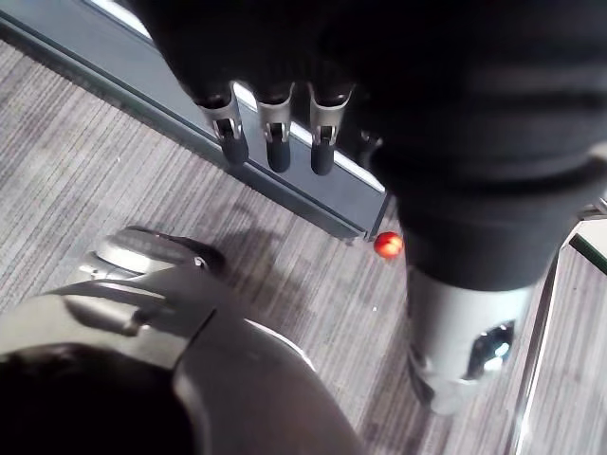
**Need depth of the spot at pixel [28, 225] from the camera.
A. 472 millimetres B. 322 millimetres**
A

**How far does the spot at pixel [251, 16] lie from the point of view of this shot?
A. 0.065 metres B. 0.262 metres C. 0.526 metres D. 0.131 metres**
A

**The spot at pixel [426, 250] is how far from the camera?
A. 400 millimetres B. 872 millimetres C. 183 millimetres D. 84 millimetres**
D

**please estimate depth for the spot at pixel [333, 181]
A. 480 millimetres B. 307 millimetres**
A

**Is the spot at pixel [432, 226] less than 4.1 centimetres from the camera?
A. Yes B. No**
B

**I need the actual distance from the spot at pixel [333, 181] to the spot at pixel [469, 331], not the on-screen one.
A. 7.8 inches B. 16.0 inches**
B

